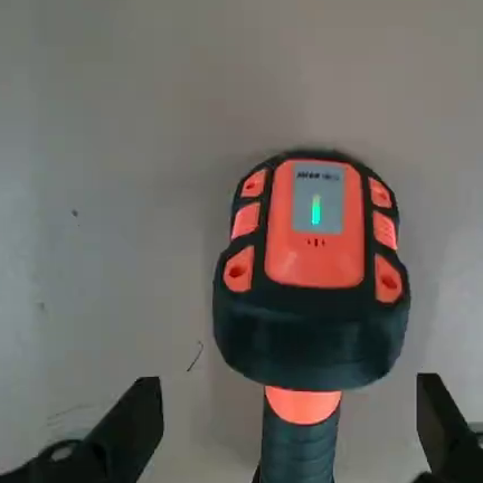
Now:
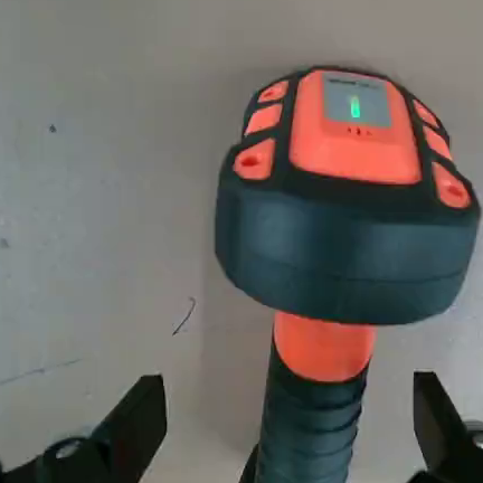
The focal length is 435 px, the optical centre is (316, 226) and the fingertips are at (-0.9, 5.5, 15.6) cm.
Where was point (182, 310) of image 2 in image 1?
[192, 351]
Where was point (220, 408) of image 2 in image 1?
[229, 430]
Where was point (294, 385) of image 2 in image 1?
[282, 428]
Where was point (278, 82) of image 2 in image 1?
[259, 170]
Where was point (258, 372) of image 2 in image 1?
[258, 406]
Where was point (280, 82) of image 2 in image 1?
[260, 170]
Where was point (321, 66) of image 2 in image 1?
[293, 152]
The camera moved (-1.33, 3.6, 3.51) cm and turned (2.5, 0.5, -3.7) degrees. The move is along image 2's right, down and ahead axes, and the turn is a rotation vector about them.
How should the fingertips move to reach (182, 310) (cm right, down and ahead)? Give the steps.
In image 1: (192, 351)
Lens distortion: small
With the camera's turn undone = (192, 351) rotated by (-2.5, -0.5, 3.7) degrees = (178, 364)
Disparity in y = 364 - 310 = 54 px
Pixels from centre = 364 - 226 = 138 px
Depth = (focal length * move down - pixels from centre * move ahead) / disparity = (435 * 3.6 - 138 * 3.51) / 54 = (1566 - 484.38) / 54 = 1081.62 / 54 = 20.0 cm
Right of the camera = (x - centre x) * depth / focal length = (182 - 316) * 20.0 / 435 = -6.2 cm
Down from the camera = (y - centre y) * depth / focal length = (310 - 226) * 20.0 / 435 = 3.9 cm
From the fingertips = (right, down, depth) - fingertips = (-6.2, 3.9, 20.0) - (-0.9, 5.5, 15.6) = (-5.3, -1.6, 4.4) cm
Is that point where the fingertips would close? no
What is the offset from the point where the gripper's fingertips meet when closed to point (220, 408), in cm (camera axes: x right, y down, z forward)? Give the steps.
In image 1: (229, 430)
Lens distortion: small
With the camera's turn undone = (229, 430) rotated by (-2.5, -0.5, 3.7) degrees = (209, 448)
Disparity in y = 448 - 408 = 40 px
Pixels from centre = 448 - 226 = 222 px
Depth = (focal length * move down - pixels from centre * move ahead) / disparity = (435 * 3.6 - 222 * 3.51) / 40 = (1566 - 779.22) / 40 = 786.78 / 40 = 19.7 cm
Right of the camera = (x - centre x) * depth / focal length = (220 - 316) * 19.7 / 435 = -4.3 cm
Down from the camera = (y - centre y) * depth / focal length = (408 - 226) * 19.7 / 435 = 8.2 cm
From the fingertips = (right, down, depth) - fingertips = (-4.3, 8.2, 19.7) - (-0.9, 5.5, 15.6) = (-3.4, 2.7, 4.1) cm
Is that point where the fingertips would close? no
